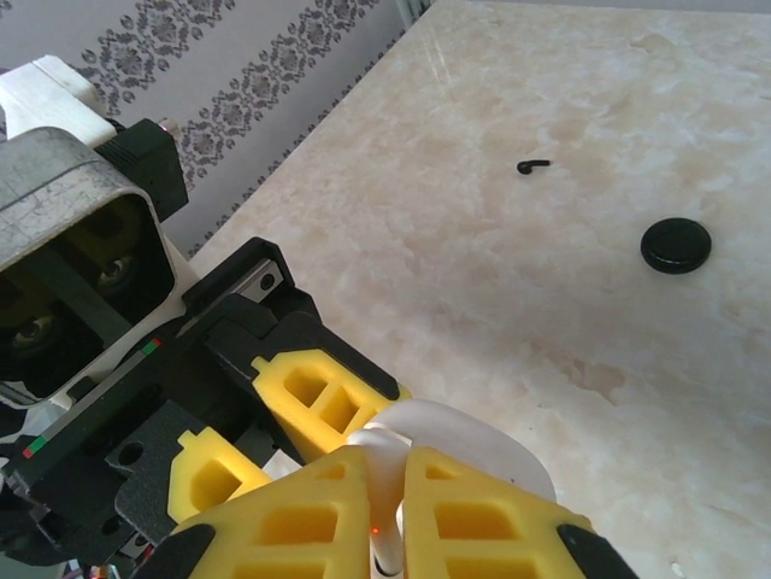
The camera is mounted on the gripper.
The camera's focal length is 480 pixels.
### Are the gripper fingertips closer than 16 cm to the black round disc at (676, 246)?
no

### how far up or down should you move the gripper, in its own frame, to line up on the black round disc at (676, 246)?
down by 5.5 cm

